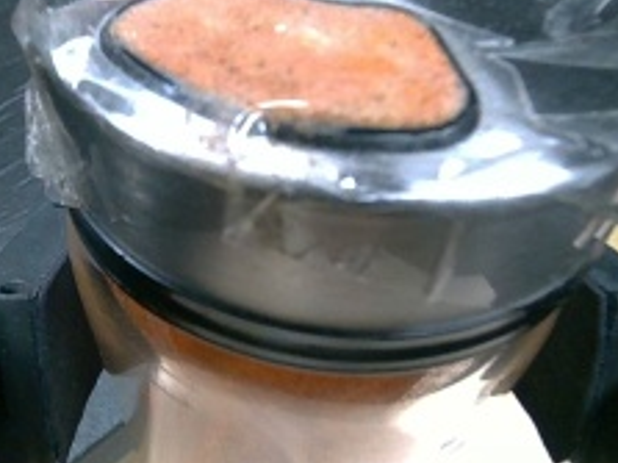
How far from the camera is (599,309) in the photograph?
0.078 meters

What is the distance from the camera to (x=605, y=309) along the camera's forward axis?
0.256 ft

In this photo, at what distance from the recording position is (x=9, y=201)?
0.591ft

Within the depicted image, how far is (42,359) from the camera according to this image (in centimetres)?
7.1

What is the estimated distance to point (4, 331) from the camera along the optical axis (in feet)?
0.228

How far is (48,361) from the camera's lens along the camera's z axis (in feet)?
0.237

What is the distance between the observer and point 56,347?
0.075 meters

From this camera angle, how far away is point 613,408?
8.1 centimetres
